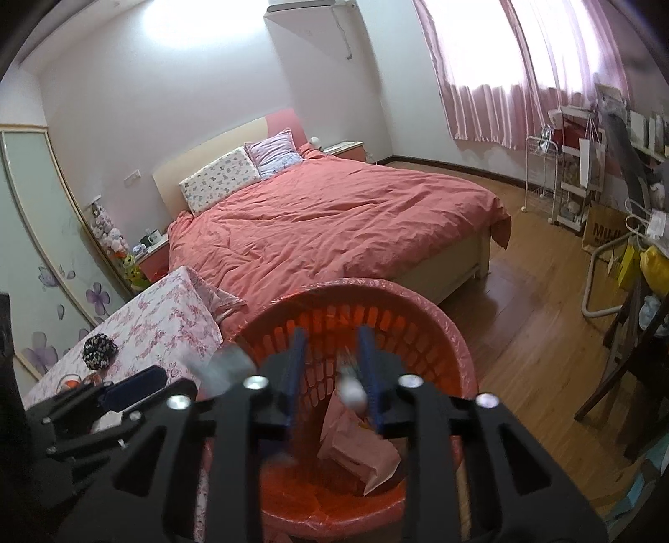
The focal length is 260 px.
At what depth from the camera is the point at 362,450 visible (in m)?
0.313

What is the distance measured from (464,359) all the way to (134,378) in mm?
254

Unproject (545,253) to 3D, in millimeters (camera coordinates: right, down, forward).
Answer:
(1232, -114, 1116)

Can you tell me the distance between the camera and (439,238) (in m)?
0.794

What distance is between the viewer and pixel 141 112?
1.503 meters

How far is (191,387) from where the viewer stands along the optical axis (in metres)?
0.123

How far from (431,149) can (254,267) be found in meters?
2.435

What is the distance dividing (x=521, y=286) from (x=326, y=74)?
105.54 inches

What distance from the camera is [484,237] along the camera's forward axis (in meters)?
1.024

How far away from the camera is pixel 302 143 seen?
2.285m

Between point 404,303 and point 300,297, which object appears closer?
point 404,303

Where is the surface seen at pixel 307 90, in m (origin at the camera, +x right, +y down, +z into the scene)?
(-0.261, -1.904, 2.174)

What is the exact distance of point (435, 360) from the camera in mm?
249

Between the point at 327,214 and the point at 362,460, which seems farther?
the point at 327,214

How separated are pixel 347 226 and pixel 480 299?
2.377 ft

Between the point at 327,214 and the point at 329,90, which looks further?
the point at 329,90

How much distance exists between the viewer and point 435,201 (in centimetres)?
91.1

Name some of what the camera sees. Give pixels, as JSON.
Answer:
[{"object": "blurred white scrap", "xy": [353, 390]}]
